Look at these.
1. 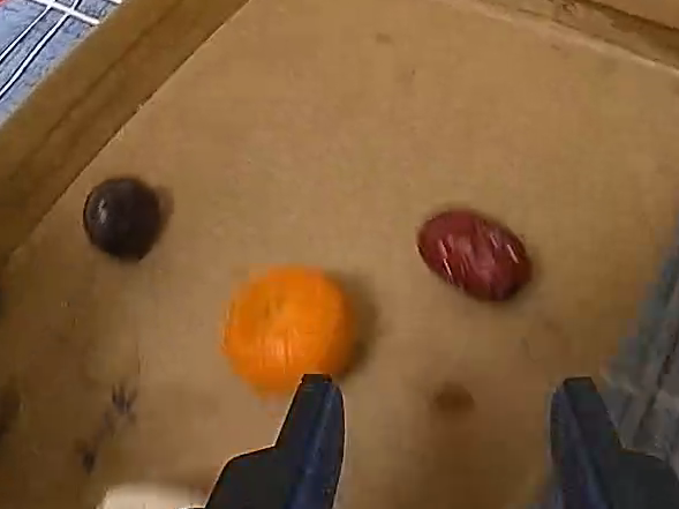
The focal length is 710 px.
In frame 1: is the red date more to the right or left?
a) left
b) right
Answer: b
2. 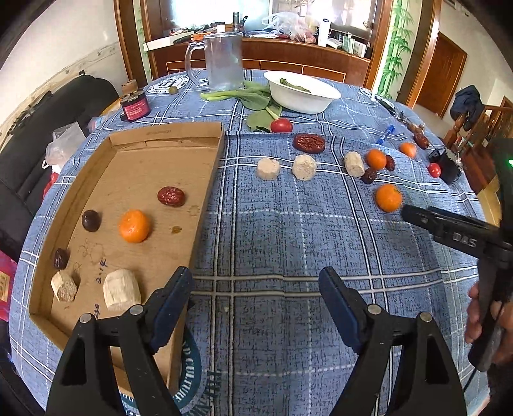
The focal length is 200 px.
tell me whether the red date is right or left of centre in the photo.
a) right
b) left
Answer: b
